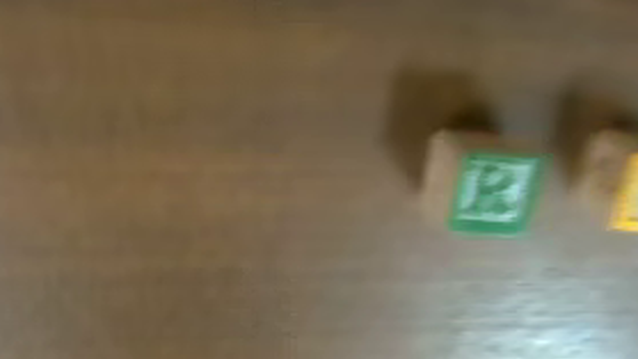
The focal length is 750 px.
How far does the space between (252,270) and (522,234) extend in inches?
4.43

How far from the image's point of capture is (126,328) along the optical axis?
0.965 feet

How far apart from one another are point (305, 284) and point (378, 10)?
0.363ft

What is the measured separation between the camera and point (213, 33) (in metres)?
0.262

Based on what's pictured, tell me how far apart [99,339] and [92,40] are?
0.391ft

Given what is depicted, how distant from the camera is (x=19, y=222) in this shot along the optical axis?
27.2cm

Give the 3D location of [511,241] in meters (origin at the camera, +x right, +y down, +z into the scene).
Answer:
(0.079, 0.026, 0.309)

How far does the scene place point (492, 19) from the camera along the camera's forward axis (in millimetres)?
277

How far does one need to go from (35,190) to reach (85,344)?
6.7cm

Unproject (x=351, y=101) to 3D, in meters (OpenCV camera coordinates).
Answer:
(0.012, -0.028, 0.278)

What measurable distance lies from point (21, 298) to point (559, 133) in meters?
0.220

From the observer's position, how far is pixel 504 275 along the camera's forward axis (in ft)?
1.032

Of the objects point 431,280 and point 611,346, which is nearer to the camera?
point 431,280

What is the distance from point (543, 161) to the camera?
296 millimetres

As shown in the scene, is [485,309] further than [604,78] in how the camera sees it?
Yes

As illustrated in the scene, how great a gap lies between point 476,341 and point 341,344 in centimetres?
6.1

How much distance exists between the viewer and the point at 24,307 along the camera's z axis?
284mm

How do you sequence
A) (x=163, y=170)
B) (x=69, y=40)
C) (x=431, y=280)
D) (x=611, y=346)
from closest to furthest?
(x=69, y=40)
(x=163, y=170)
(x=431, y=280)
(x=611, y=346)

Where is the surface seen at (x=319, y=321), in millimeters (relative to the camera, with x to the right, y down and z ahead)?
(0, 60, 308)

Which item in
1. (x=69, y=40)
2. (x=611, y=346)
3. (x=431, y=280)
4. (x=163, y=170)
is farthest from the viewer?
(x=611, y=346)

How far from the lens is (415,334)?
12.51 inches

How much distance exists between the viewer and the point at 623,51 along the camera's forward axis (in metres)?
0.289

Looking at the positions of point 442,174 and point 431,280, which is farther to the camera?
point 431,280
